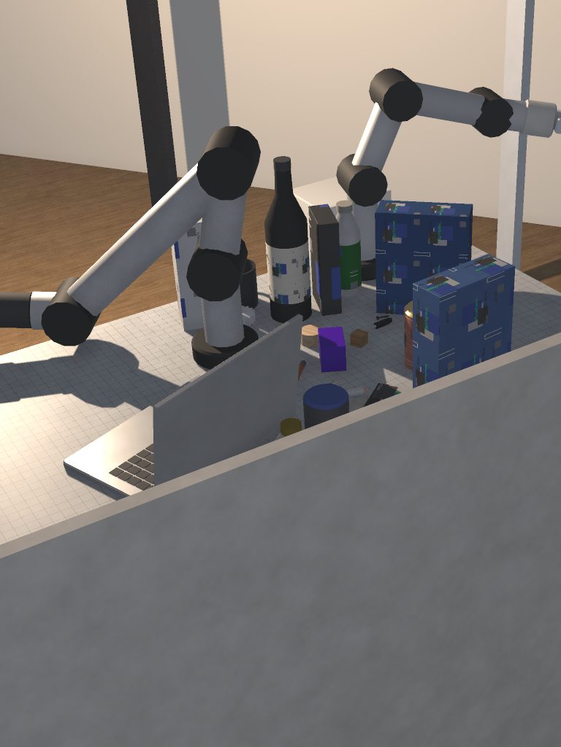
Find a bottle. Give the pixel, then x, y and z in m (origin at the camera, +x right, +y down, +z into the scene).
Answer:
(349, 250), at (0.127, -0.227, 2.115)

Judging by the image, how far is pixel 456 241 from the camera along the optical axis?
6.526 feet

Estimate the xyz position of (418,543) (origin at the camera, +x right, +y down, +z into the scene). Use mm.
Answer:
(169, 209, 1403)

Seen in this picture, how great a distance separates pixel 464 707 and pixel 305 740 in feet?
0.900

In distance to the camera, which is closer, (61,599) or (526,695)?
(61,599)

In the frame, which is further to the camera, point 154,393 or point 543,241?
point 543,241

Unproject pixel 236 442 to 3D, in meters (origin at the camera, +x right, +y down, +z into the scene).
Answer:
(-0.066, 0.103, 1.706)

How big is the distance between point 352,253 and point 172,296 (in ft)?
6.823

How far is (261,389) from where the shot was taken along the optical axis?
1.699 metres

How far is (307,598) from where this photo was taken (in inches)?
52.89

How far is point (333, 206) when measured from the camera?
146.62 inches

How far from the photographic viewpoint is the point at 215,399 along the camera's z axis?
1.610 meters

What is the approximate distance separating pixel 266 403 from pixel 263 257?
8.793ft

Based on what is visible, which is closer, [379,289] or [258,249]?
[379,289]

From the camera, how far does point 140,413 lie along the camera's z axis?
6.022 feet

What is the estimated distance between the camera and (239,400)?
5.458 feet

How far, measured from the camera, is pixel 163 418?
1528 mm

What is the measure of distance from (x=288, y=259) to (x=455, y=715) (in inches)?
32.68
